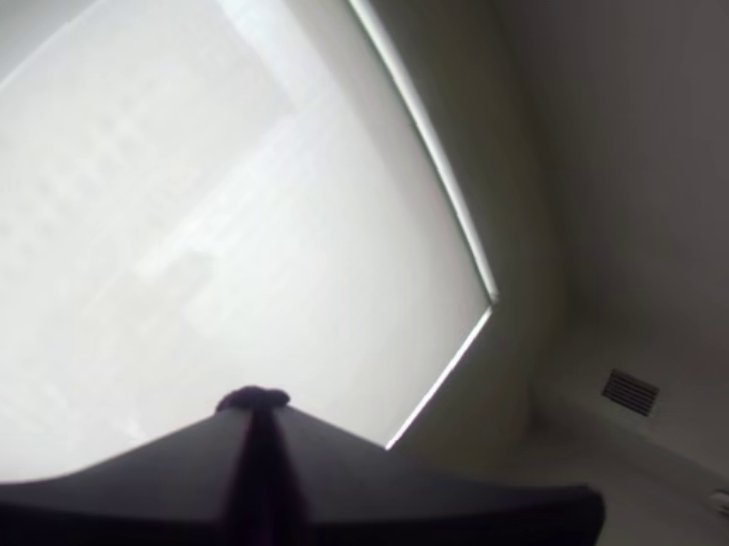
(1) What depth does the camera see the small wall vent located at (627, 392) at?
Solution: The small wall vent located at (627, 392) is at a depth of 1.649 m.
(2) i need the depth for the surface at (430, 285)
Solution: The surface at (430, 285) sits 1.248 m from the camera.
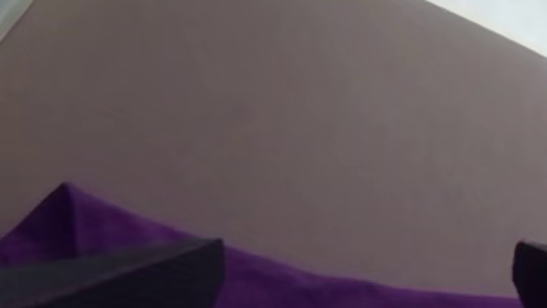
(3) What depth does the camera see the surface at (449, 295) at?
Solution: The surface at (449, 295) is at a depth of 0.254 m.
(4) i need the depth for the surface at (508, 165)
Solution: The surface at (508, 165) sits 0.324 m from the camera.
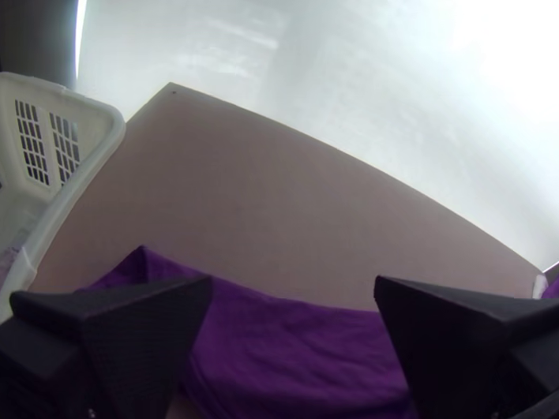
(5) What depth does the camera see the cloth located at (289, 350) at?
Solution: The cloth located at (289, 350) is at a depth of 0.210 m.
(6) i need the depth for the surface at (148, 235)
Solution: The surface at (148, 235) sits 0.243 m from the camera.
